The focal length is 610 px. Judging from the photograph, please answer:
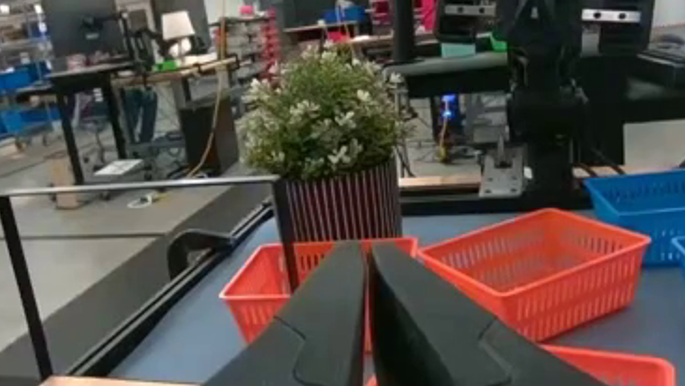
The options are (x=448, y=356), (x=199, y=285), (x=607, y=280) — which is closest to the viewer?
(x=448, y=356)

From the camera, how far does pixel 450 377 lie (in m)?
0.064

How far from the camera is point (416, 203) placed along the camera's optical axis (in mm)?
954

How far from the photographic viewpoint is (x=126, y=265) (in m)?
2.560

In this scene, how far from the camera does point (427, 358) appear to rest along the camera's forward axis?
0.071m

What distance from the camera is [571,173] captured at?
794 millimetres

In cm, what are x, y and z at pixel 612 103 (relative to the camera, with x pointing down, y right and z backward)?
(-19.2, 57.7, -131.7)

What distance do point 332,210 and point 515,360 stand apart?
0.511 metres

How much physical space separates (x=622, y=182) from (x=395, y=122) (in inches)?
13.61

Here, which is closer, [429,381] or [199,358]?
[429,381]

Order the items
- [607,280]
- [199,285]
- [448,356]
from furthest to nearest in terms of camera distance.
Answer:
[199,285] → [607,280] → [448,356]

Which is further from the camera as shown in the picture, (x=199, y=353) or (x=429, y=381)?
(x=199, y=353)

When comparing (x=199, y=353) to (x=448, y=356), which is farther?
(x=199, y=353)

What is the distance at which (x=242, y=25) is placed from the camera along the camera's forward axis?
4332 mm

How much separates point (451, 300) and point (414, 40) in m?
1.108

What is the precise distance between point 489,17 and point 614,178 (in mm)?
306

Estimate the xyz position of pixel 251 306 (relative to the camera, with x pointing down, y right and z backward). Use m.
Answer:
(0.091, -0.074, -0.493)

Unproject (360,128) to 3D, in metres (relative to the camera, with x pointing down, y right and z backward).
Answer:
(-0.059, 0.015, -0.553)

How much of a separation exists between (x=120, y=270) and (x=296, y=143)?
219.8 centimetres

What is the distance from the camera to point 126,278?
242.8 centimetres

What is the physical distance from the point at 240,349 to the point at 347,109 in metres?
0.246

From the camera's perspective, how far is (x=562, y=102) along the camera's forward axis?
0.700 metres

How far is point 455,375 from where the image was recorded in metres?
0.063
